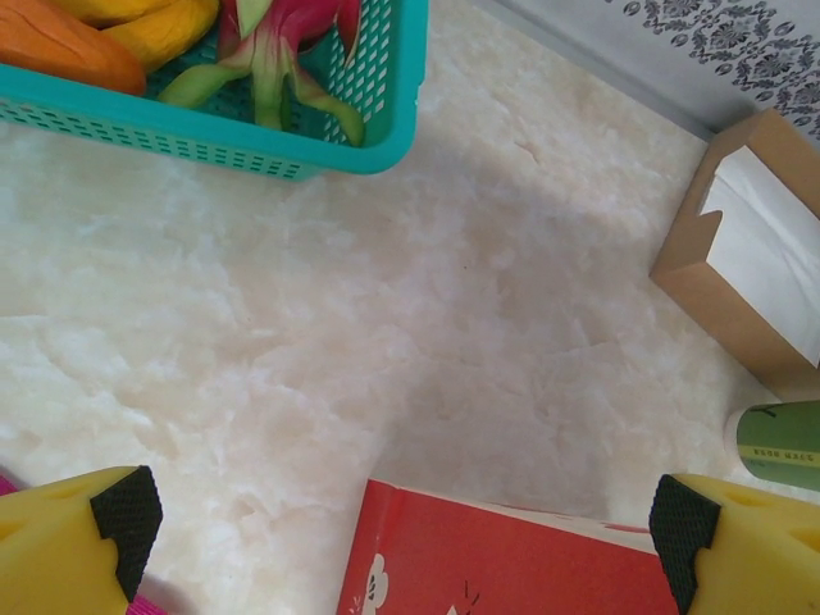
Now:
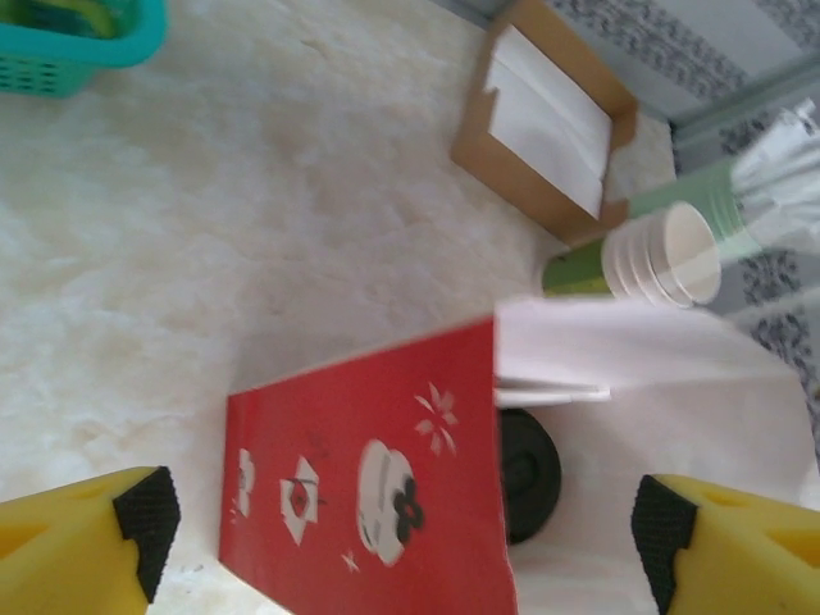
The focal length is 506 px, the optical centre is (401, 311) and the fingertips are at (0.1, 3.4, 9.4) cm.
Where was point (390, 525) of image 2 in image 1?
out of view
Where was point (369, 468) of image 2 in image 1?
out of view
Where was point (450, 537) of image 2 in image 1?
out of view
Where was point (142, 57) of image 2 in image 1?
[384, 167]
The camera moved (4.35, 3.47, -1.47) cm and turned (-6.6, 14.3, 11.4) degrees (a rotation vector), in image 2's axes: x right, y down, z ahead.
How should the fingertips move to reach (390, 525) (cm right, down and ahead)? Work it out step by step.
In image 1: out of view, so can't triangulate
Estimated depth ≈ 16.5 cm
Right of the camera = (x - centre x) * depth / focal length = (390 - 401) * 16.5 / 506 = -0.4 cm
Down from the camera = (y - centre y) * depth / focal length = (525 - 311) * 16.5 / 506 = 7.0 cm
Offset = (right, down, depth) - fingertips = (-0.4, 7.0, 16.5) - (0.1, 3.4, 9.4) = (-0.5, 3.6, 7.1) cm
Between the fingers? no
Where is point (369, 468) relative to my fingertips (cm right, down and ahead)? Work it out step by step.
In image 1: out of view, so can't triangulate
Estimated depth ≈ 18.1 cm
Right of the camera = (x - centre x) * depth / focal length = (369 - 401) * 18.1 / 506 = -1.1 cm
Down from the camera = (y - centre y) * depth / focal length = (468 - 311) * 18.1 / 506 = 5.6 cm
Offset = (right, down, depth) - fingertips = (-1.1, 5.6, 18.1) - (0.1, 3.4, 9.4) = (-1.2, 2.2, 8.7) cm
Between the fingers? no
